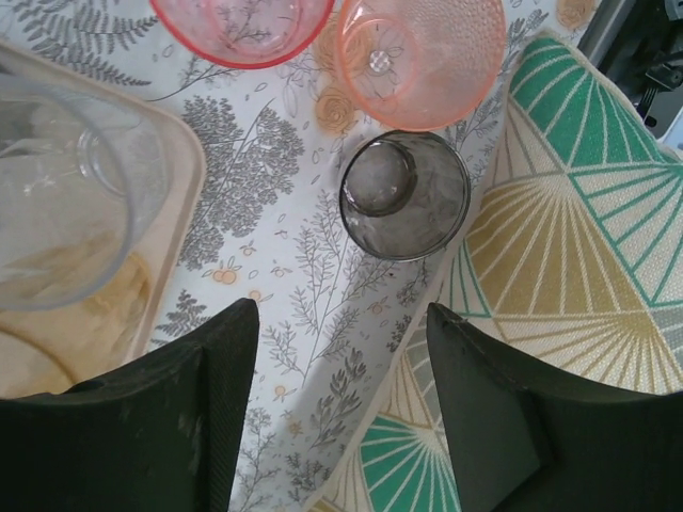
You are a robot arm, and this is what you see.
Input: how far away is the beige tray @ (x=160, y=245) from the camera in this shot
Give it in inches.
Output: 11.5
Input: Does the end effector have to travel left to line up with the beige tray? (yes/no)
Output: Yes
